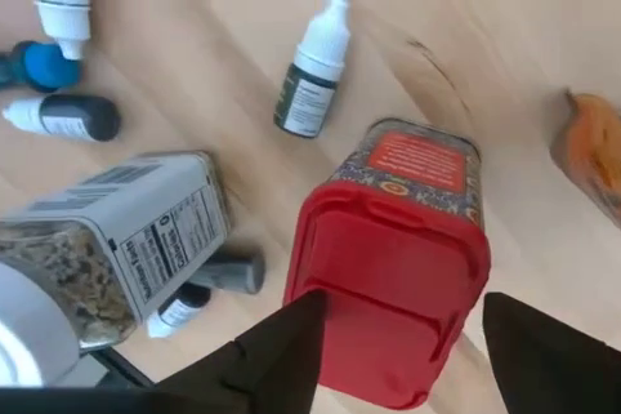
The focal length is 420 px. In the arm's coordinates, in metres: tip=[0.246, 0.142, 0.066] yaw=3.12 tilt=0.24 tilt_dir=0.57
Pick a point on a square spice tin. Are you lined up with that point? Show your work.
Square spice tin: at (394, 302)
Spot straight below the gripper: (413, 304)
Error right in the picture: about -0.005 m
Error up in the picture: about 0.000 m
Picture right, in the arm's axes = (cos(yaw), sin(yaw)) = (cos(3.12), sin(3.12)) = (-1.000, 0.022)
Picture up, in the arm's axes = (-sin(yaw), cos(yaw)) = (-0.022, -1.000)
Move = error right * picture right + error up * picture up = -0.005 * (-1.000, 0.022) + 0.000 * (-0.022, -1.000) = (0.005, 0.000) m
Target = tip + move = (0.246, 0.142) + (0.005, 0.000) = (0.251, 0.142) m
Length of the move = sqrt(0.005^2 + 0.000^2) = 0.005 m
Lined up (within 0.02 m)? 0.005 < 0.02, so yes
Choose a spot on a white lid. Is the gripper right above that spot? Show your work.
White lid: at (13, 325)
Spot straight below the gripper: (413, 304)
Error right in the picture: about -0.096 m
Error up in the picture: about 0.000 m
Picture right, in the arm's axes = (cos(yaw), sin(yaw)) = (cos(3.12), sin(3.12)) = (-1.000, 0.022)
Picture up, in the arm's axes = (-sin(yaw), cos(yaw)) = (-0.022, -1.000)
Move = error right * picture right + error up * picture up = -0.096 * (-1.000, 0.022) + 0.000 * (-0.022, -1.000) = (0.096, -0.002) m
Target = tip + move = (0.246, 0.142) + (0.096, -0.002) = (0.342, 0.140) m
Length of the move = sqrt(0.096^2 + (-0.002)^2) = 0.096 m
Lined up (within 0.02 m)? 0.096 >= 0.02, so no
